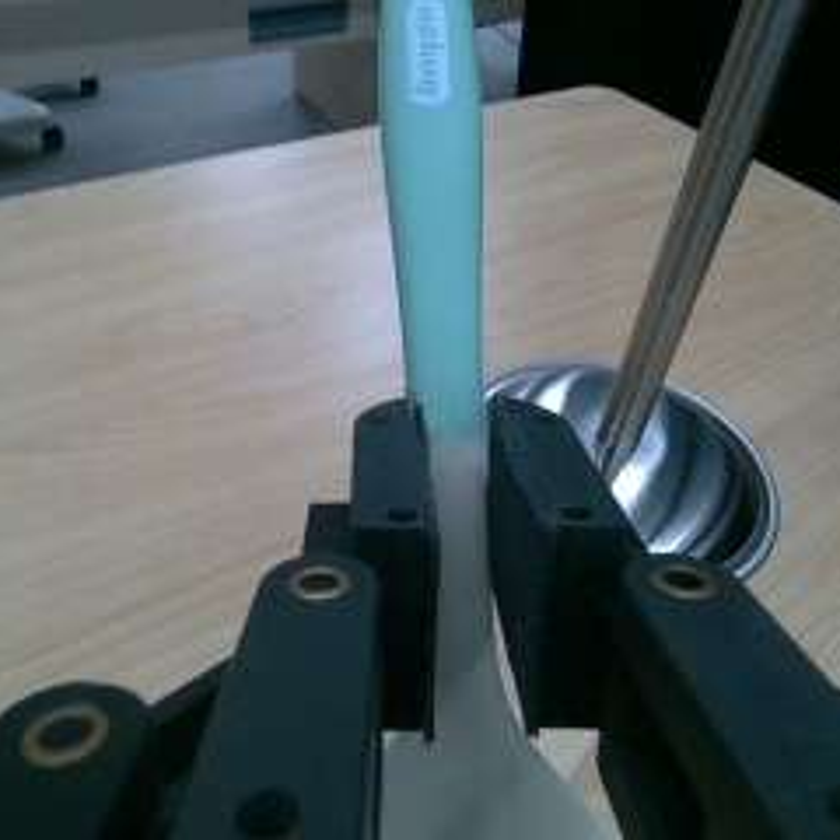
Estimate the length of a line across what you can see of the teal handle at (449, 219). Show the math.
True size ≈ 1.2 cm
Edge pixels: (393, 222), (480, 218)
Apparent size = √((480 − 393)² + (222 − 218)²) = 87 px
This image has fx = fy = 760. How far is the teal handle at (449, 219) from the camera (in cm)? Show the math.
Depth = focal length × true size ÷ apparent size = 760 × 1.2 ÷ 87 = 10.5 cm
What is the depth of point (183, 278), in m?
0.432
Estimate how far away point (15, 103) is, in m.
1.665
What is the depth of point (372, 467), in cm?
8.7
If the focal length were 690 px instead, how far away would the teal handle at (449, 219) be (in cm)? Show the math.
Depth = focal length × true size ÷ apparent size = 690 × 1.2 ÷ 87 = 9.5 cm
